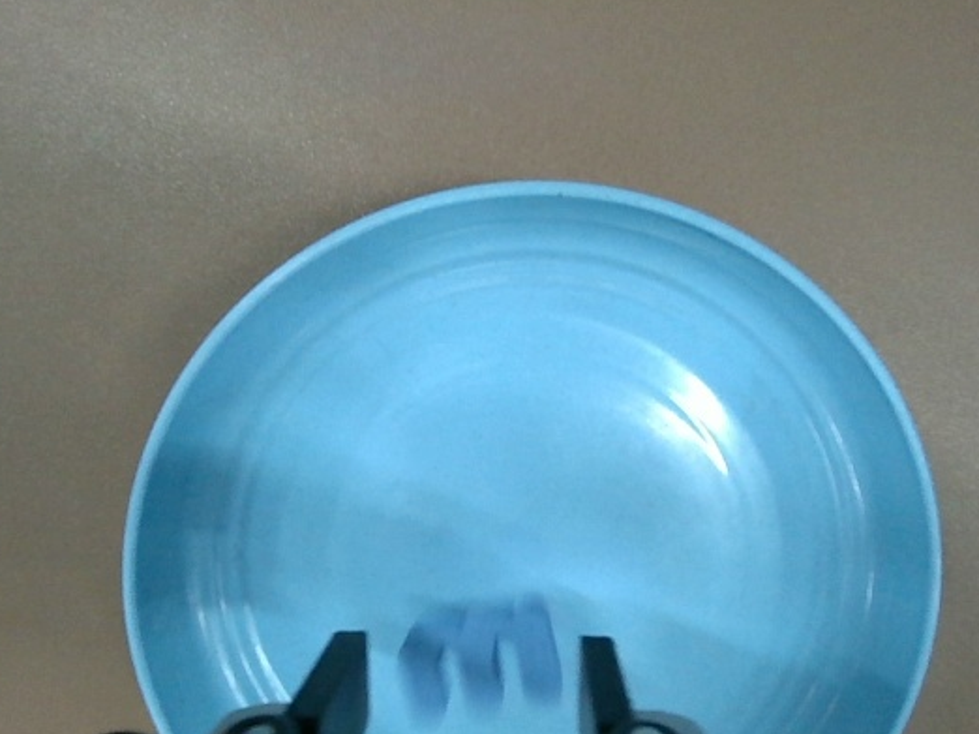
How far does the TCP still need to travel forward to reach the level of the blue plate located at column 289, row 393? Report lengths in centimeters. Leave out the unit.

1.7

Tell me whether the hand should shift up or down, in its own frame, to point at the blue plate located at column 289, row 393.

up

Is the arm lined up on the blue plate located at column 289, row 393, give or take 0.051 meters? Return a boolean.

False

